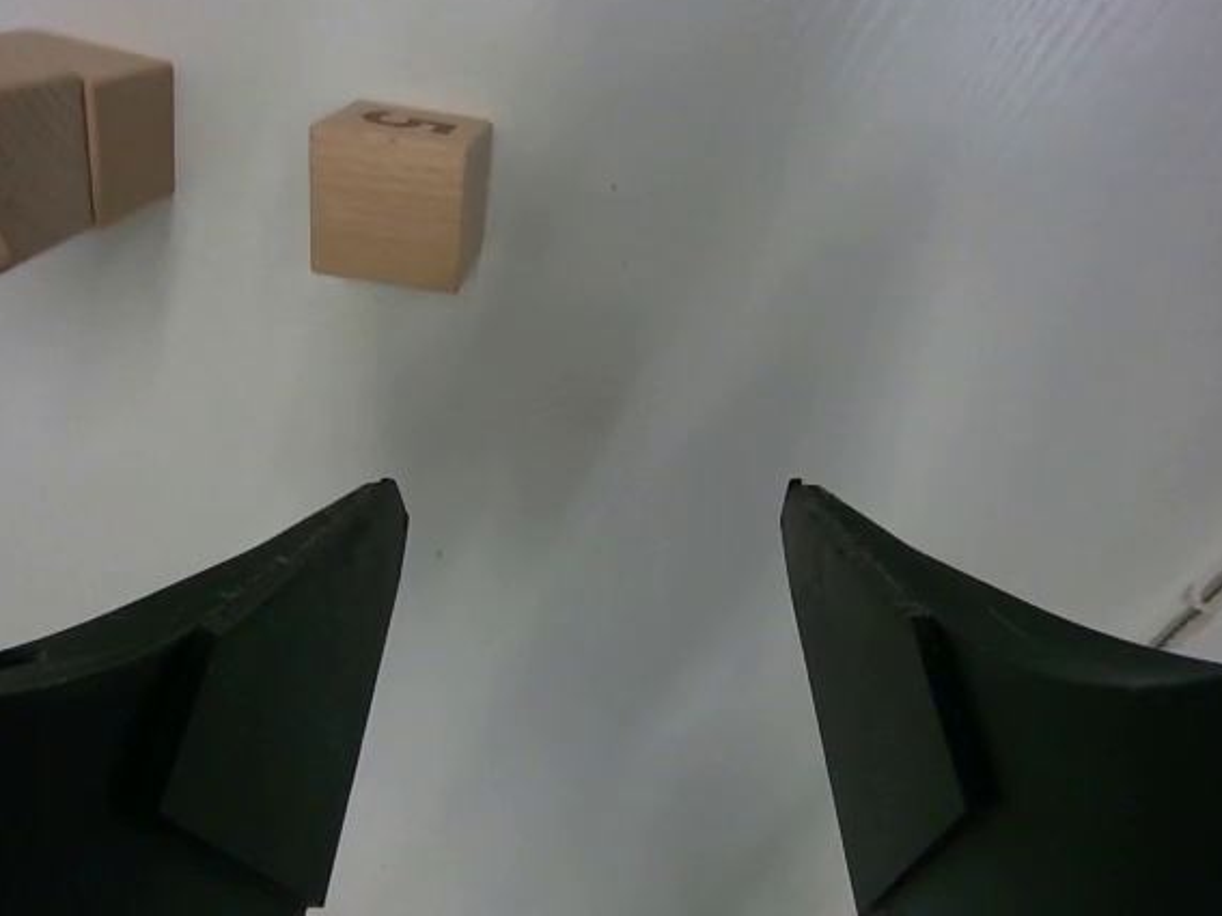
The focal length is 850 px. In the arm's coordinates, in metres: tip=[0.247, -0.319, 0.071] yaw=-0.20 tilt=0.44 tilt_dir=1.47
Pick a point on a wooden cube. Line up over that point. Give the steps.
Wooden cube: pixel (399, 173)
Spot straight below the gripper: (610, 364)
Offset right in the picture ≈ -0.037 m
Offset up in the picture ≈ 0.052 m
Picture right, in the arm's axes = (cos(yaw), sin(yaw)) = (cos(-0.20), sin(-0.20)) = (0.980, -0.199)
Picture up, in the arm's axes = (-sin(yaw), cos(yaw)) = (0.199, 0.980)
Move = offset right × picture right + offset up × picture up = -0.037 × (0.980, -0.199) + 0.052 × (0.199, 0.980) = (-0.026, 0.058) m
New position = tip + move = (0.247, -0.319) + (-0.026, 0.058) = (0.221, -0.261) m
Length of the move = √((-0.026)² + 0.058²) = 0.064 m
Already lined up (within 0.02 m)? 0.064 ≥ 0.02, so no
